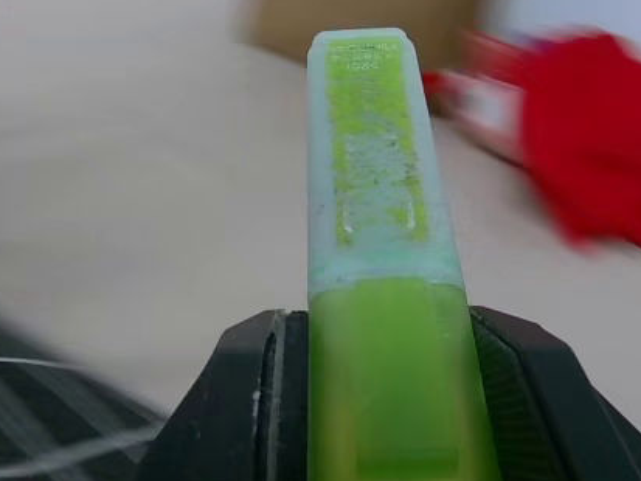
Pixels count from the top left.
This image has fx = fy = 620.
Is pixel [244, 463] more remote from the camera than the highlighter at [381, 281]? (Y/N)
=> N
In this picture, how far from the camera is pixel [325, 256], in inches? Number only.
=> 3.7
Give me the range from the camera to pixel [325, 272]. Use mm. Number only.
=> 91
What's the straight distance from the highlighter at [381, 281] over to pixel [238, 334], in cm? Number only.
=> 2.2
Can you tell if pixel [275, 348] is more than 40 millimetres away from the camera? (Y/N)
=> Y
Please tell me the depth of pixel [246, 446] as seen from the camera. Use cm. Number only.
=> 6.2
